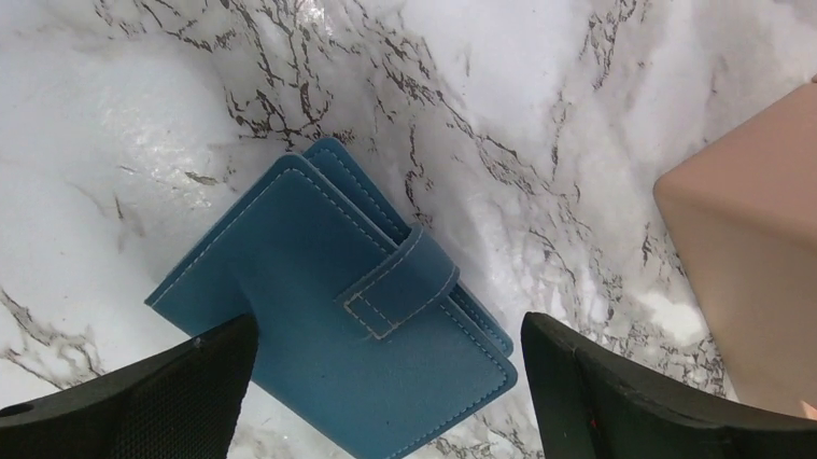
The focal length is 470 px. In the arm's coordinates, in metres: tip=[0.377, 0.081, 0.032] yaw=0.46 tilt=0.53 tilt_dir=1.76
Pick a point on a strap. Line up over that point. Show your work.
Strap: pixel (411, 280)
Going straight down, the gripper lands at: (388, 322)
Error right in the picture ≈ 0.007 m
Error up in the picture ≈ 0.016 m
Picture right, in the arm's axes = (cos(yaw), sin(yaw)) = (cos(0.46), sin(0.46)) = (0.896, 0.444)
Picture up, in the arm's axes = (-sin(yaw), cos(yaw)) = (-0.444, 0.896)
Move = error right × picture right + error up × picture up = 0.007 × (0.896, 0.444) + 0.016 × (-0.444, 0.896) = (-0.001, 0.017) m
Target = tip + move = (0.377, 0.081) + (-0.001, 0.017) = (0.376, 0.098) m
Distance to move = √((-0.001)² + 0.017²) = 0.017 m
Lined up before moving (within 0.02 m)? 0.017 < 0.02, so yes
